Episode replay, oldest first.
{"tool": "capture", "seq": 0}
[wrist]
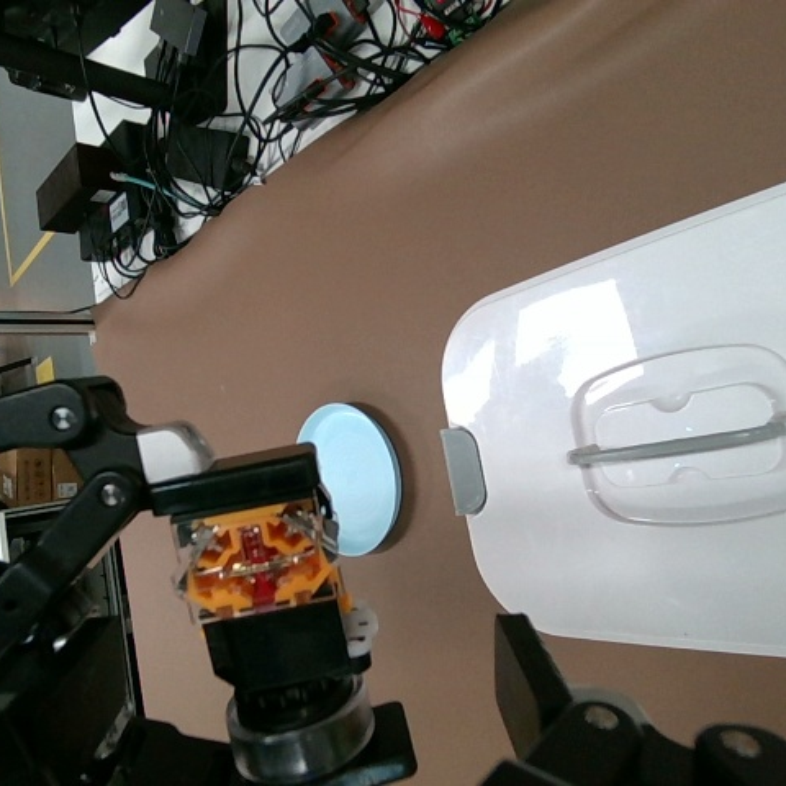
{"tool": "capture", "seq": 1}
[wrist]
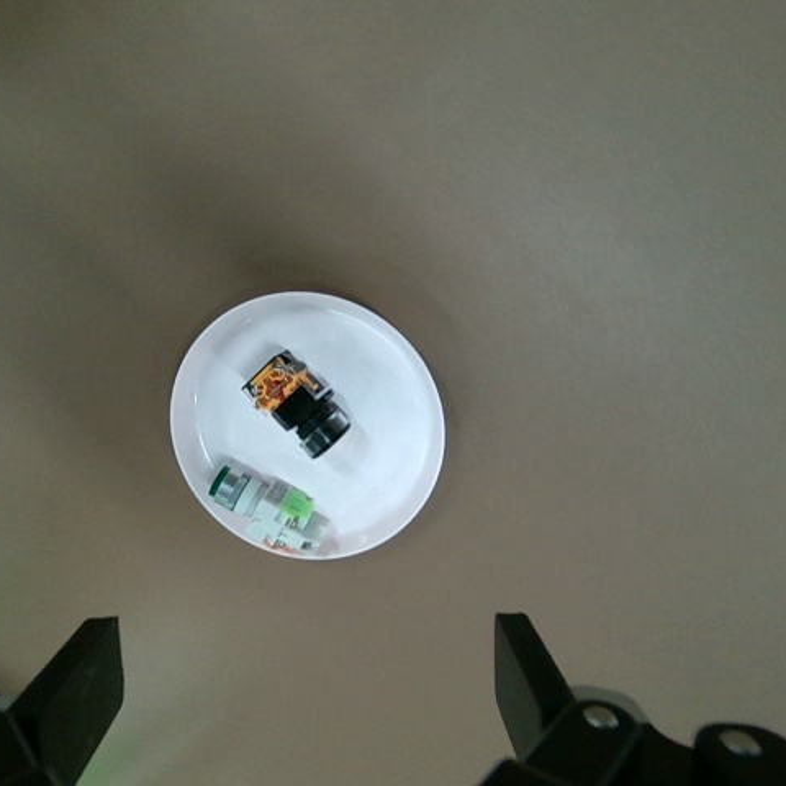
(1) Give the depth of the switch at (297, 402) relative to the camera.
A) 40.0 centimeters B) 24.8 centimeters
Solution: A)
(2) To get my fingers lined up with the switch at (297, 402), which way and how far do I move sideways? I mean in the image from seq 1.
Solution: 2.0 centimeters left
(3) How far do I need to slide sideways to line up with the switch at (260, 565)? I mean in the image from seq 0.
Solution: 1.7 centimeters left
